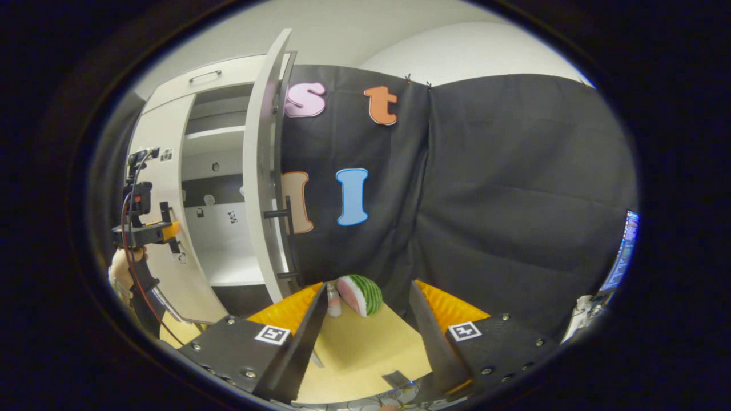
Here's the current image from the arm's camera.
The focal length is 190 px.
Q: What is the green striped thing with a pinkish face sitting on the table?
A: It looks like a cut piece of watermelon, possibly a toy or a cushion.
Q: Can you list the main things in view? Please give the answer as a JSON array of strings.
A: ["white cabinet with an open door", "black curtain", "letter-shaped decorations", "watermelon", "small bottle", "yellow tabletop", "gripper jaws with orange parts", "second gripper device on the left", "screen"]
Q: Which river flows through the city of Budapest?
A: The Danube flows through Budapest.
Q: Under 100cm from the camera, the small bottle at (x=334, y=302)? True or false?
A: true
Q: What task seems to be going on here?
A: Grippers seem to be in use around an open cabinet and a table with a few items, perhaps to move things between them, though the exact task isn't clear.
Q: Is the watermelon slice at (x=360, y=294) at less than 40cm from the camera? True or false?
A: false
